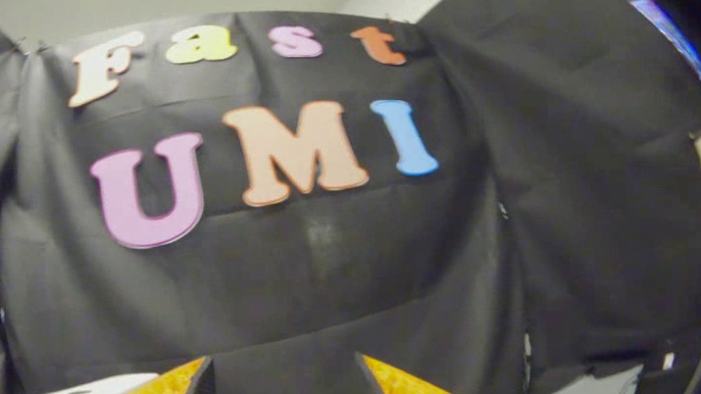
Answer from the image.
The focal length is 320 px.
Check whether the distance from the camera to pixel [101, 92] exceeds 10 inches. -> yes
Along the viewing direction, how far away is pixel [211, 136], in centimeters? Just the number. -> 76.7
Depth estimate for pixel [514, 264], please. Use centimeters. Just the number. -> 99.2
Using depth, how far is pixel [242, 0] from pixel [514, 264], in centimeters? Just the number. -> 220.2
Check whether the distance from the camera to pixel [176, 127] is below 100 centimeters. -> yes
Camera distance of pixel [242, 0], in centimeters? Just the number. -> 163.8
